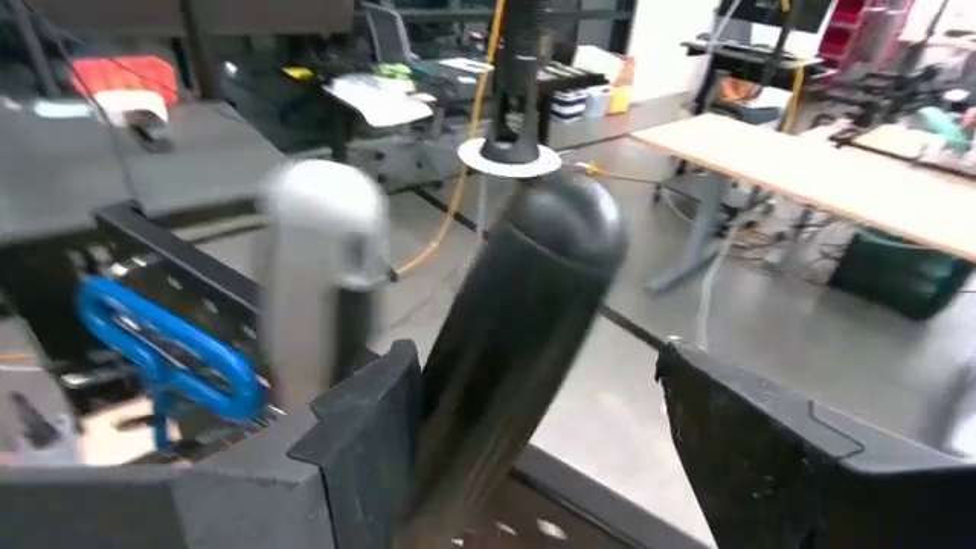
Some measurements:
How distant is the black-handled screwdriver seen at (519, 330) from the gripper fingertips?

About 2.6 cm.

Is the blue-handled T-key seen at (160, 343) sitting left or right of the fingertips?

Should be left.

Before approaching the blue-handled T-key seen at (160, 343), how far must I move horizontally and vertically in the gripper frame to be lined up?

The gripper should go 13.7 cm to the left and 3.2 cm down.

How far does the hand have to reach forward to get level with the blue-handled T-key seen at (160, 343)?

About 6.6 cm along the axis.

